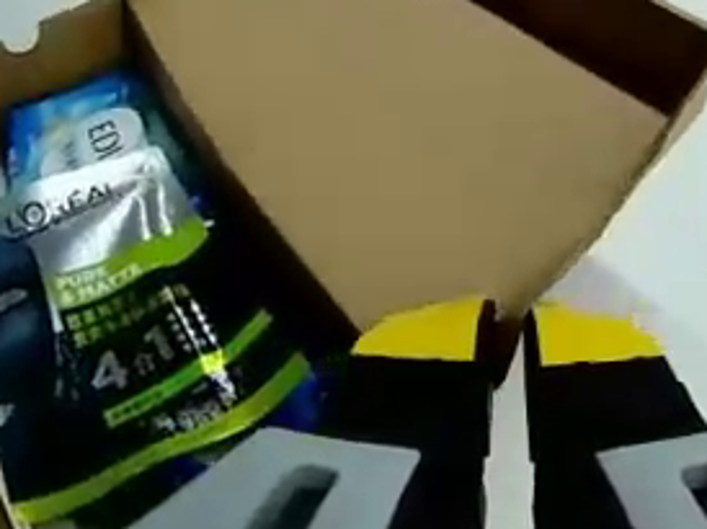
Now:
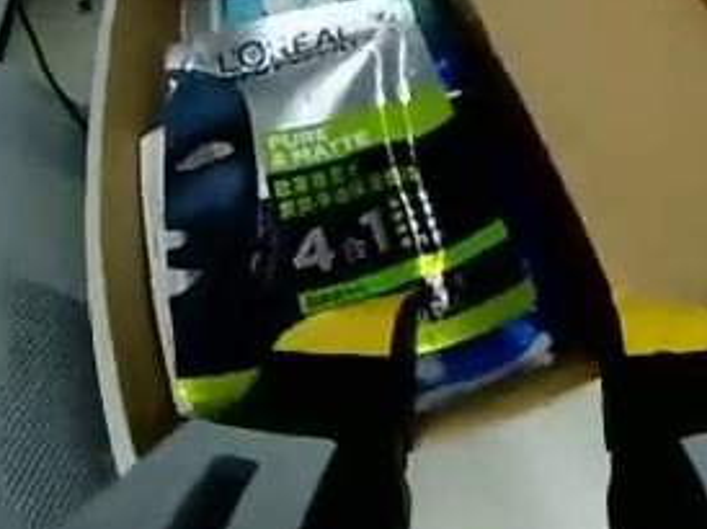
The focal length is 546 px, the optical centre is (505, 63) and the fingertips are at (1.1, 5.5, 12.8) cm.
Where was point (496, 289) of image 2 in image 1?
[271, 371]
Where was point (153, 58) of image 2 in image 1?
out of view
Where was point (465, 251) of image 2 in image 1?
[239, 343]
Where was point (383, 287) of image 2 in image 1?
[175, 389]
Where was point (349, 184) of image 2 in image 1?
[130, 309]
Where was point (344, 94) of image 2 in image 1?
[116, 236]
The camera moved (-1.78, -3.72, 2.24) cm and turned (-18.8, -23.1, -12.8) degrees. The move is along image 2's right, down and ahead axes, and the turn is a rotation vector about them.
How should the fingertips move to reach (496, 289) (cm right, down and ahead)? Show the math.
Match in image 1: (271, 371)
Lens distortion: too large to triangulate
Estimated depth ~ 15.4 cm
Right of the camera ~ -0.3 cm
Down from the camera ~ 6.8 cm
From the fingertips = (right, down, depth) - fingertips = (-0.3, 6.8, 15.4) - (1.1, 5.5, 12.8) = (-1.4, 1.3, 2.6) cm
Between the fingers? no
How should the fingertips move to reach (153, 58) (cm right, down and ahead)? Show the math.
Match in image 1: out of view, so can't triangulate
Estimated depth ~ 22.9 cm
Right of the camera ~ -17.4 cm
Down from the camera ~ -0.2 cm
From the fingertips = (right, down, depth) - fingertips = (-17.4, -0.2, 22.9) - (1.1, 5.5, 12.8) = (-18.5, -5.7, 10.1) cm
Between the fingers? no
